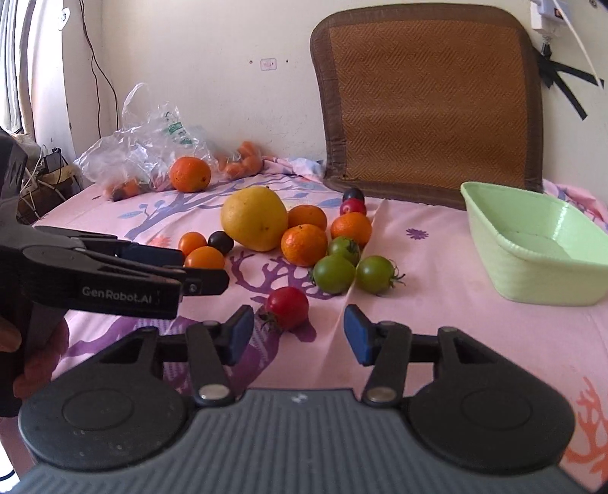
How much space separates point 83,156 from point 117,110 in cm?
35.2

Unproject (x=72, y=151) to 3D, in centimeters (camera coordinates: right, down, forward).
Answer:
(-66.1, -27.3, 60.0)

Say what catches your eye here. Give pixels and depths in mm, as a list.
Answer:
- woven mat [426, 98]: 370 mm
- green basket [532, 262]: 142 mm
- red tomato [287, 306]: 173 mm

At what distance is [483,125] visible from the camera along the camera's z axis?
34.4cm

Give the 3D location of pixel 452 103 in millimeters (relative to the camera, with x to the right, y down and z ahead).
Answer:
(241, -219, 354)

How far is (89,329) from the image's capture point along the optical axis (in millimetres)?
181

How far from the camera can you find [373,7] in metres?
0.327

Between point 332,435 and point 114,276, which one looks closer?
point 332,435

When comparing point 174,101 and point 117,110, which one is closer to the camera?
point 174,101

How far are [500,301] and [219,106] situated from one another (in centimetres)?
59.2

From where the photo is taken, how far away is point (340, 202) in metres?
0.374

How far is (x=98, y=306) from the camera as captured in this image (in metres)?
0.101

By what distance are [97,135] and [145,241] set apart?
2.134 feet

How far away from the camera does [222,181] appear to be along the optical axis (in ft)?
1.622

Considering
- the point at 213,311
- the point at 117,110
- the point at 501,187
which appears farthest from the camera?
the point at 117,110

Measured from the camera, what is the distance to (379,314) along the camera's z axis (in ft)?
0.613

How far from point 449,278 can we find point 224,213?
204 millimetres

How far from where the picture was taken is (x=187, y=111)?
56.7 centimetres
